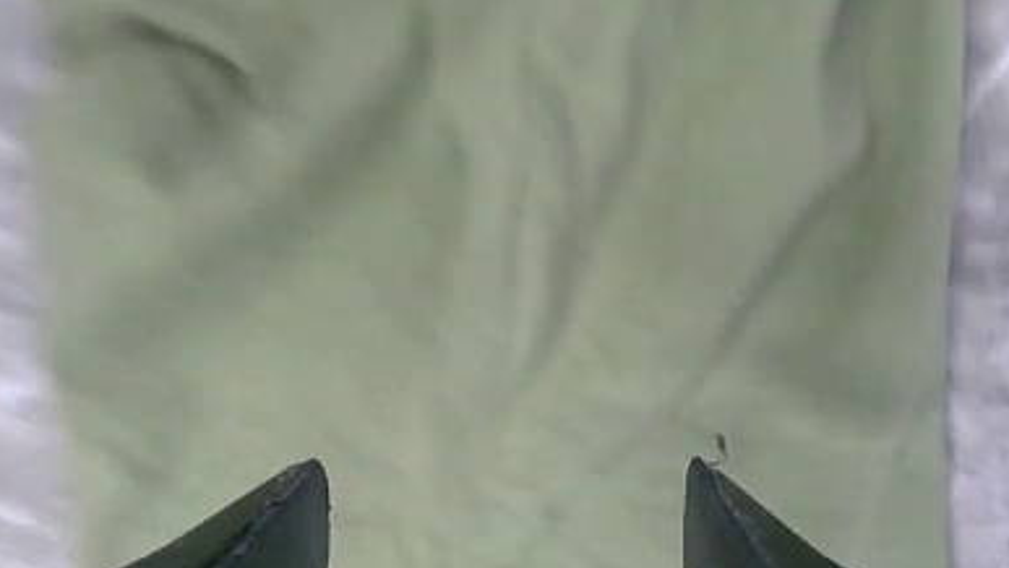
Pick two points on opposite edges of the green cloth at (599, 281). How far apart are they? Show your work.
Actual span ≈ 22.9 cm
Opposite edges: (50, 281), (945, 281)
Apparent span = 945 - 50 = 895 px
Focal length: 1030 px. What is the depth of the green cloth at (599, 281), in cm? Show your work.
Distance = focal length · actual span / apparent span = 1030 · 22.9 / 895 = 26.4 cm
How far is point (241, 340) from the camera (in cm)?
27.2
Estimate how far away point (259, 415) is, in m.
0.278
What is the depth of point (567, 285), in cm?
24.9
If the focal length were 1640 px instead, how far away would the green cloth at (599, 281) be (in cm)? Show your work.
Distance = focal length · actual span / apparent span = 1640 · 22.9 / 895 = 42.0 cm
